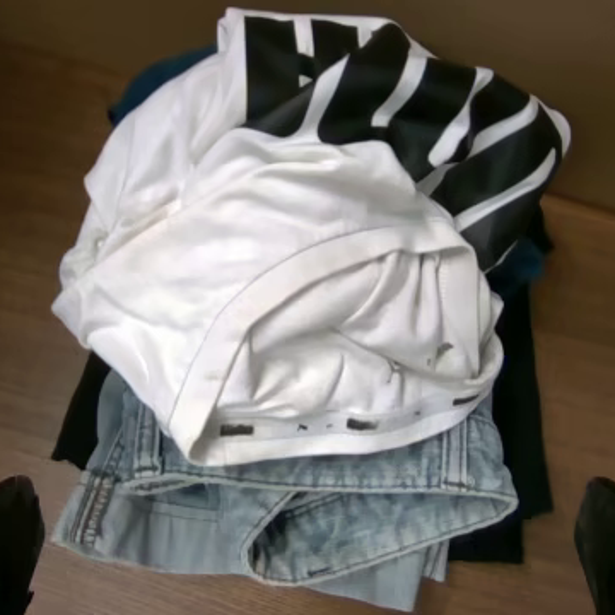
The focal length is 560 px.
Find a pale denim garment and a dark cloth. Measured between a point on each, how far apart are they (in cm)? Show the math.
Pale denim garment: pixel (337, 523), depth ~ 28.4 cm
Dark cloth: pixel (492, 544), depth ~ 31.5 cm
Difference in the image plane ~ 9.4 cm
Depth difference = 31.5 - 28.4 = 3.1 cm
Straight-line distance = sqrt(difference in the image plane**2 + depth difference**2) = sqrt(9.4**2 + 3.1**2) = 9.9 cm
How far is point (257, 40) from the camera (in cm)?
23.1
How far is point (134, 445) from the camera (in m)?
0.26
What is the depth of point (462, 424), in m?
0.28
